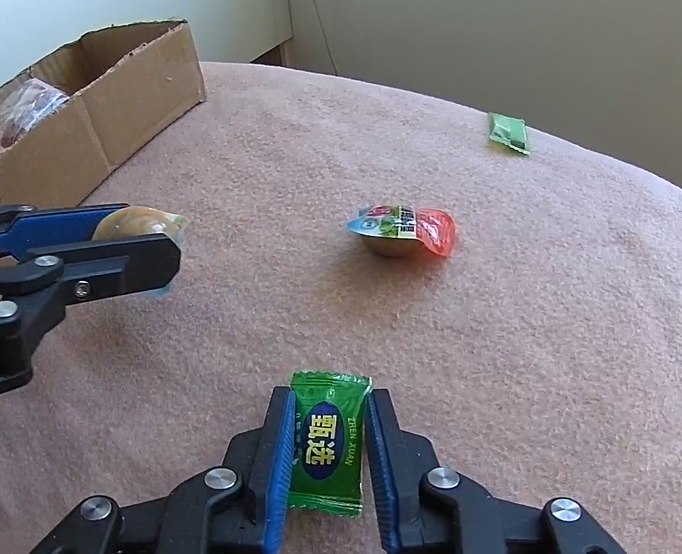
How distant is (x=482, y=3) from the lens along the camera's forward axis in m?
0.47

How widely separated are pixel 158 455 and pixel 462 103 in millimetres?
651

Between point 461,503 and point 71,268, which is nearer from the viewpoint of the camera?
point 461,503

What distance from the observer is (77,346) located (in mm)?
146

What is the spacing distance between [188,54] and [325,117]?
0.354ft

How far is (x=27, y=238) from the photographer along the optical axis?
0.12m

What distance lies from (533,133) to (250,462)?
0.24 meters

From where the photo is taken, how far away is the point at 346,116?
0.775 feet

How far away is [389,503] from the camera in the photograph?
0.07 metres

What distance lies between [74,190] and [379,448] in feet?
0.70

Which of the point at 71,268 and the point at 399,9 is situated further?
the point at 399,9

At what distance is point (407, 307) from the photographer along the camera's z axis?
0.15 metres

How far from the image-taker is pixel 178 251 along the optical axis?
130mm

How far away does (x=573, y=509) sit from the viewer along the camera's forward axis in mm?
62

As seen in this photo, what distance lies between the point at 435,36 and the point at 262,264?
555mm

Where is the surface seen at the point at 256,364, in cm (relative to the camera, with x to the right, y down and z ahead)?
(-3.0, 3.1, 14.1)

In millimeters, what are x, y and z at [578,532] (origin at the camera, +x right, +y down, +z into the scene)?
(45, 47, 56)

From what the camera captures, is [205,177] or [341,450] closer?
[341,450]

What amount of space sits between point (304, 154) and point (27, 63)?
353 mm

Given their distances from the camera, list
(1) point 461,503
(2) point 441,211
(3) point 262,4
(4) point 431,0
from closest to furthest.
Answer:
1. (1) point 461,503
2. (2) point 441,211
3. (4) point 431,0
4. (3) point 262,4

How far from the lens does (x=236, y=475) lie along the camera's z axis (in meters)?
0.08

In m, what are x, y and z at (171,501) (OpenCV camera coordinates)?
(-0.033, 0.043, 0.065)

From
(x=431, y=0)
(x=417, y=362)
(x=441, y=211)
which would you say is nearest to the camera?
(x=417, y=362)
